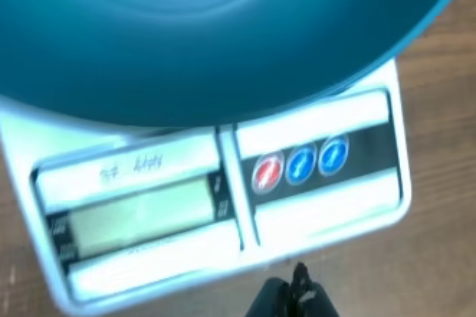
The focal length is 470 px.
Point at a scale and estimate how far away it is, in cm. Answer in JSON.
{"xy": [164, 208], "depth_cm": 17.9}
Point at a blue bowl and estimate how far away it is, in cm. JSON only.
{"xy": [130, 0], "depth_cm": 15.1}
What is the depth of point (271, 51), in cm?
14.1
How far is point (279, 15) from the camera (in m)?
0.152
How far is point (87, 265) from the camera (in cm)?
17.4
